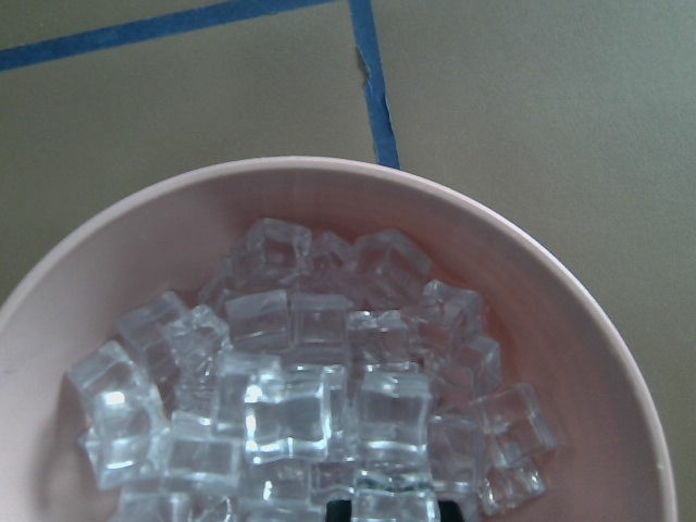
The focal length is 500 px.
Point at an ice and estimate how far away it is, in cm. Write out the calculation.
Location: (257, 315)
Endpoints: (230, 328), (289, 319)
Span in pixels = sqrt((289 - 230)^2 + (328 - 319)^2) = 60 px
Real span ≈ 2.2 cm
Depth = focal length * real span / span in pixels = 500 * 2.2 / 60 = 18.3 cm
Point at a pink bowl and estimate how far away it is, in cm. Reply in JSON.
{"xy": [160, 239], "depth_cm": 16.4}
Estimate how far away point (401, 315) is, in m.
0.19
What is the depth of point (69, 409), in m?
0.18
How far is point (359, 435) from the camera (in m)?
0.17
